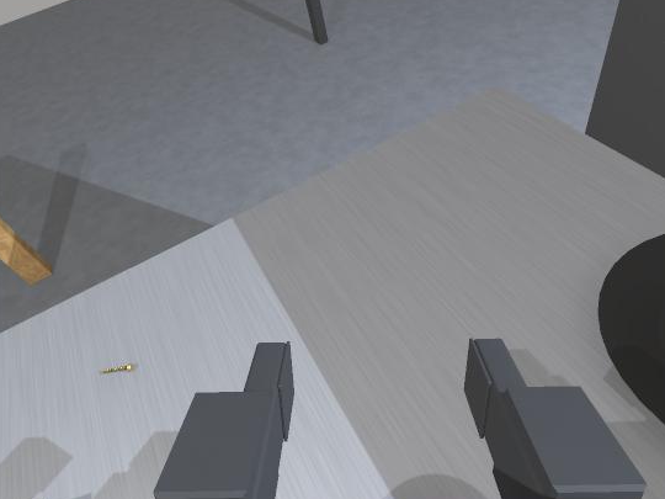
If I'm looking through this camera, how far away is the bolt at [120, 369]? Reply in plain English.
Looking through the camera, the bolt at [120, 369] is about 350 millimeters away.

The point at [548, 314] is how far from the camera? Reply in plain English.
The point at [548, 314] lies at roughly 312 millimeters from the camera.

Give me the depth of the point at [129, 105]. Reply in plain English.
The distance from the camera to the point at [129, 105] is 2337 millimeters.

